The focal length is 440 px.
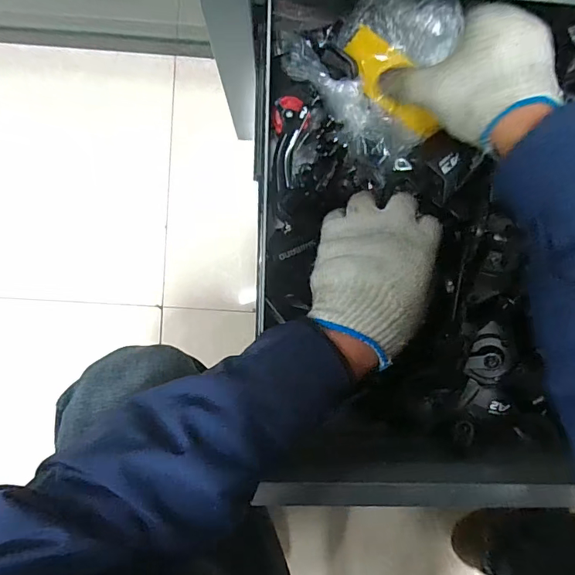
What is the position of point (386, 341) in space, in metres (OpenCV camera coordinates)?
(0.073, 0.040, 0.321)

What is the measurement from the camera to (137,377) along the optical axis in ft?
1.136

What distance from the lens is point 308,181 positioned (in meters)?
0.408

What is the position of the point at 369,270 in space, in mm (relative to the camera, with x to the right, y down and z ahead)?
(62, -13, 333)

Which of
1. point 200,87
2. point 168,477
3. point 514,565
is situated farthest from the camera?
point 200,87

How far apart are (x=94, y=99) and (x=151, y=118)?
104 millimetres

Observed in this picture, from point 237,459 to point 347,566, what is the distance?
1.823 feet

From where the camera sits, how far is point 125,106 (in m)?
0.696

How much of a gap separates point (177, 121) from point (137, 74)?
0.303ft

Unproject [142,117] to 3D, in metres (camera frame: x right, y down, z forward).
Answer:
(-0.230, -0.271, 0.693)

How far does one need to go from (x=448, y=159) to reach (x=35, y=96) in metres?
0.677

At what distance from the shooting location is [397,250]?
1.108 feet

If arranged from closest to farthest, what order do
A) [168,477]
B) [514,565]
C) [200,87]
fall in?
[168,477] → [514,565] → [200,87]

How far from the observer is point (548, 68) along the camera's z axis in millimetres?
323

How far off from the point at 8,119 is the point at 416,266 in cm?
77.7

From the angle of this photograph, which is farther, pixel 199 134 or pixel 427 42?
pixel 199 134

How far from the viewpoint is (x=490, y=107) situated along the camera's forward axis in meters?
0.308

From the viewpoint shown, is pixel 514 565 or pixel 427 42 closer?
pixel 427 42

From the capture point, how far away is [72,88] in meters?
0.692

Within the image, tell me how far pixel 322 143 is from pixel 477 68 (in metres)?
0.148

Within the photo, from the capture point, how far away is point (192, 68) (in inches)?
26.20

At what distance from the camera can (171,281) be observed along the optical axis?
2.266 feet
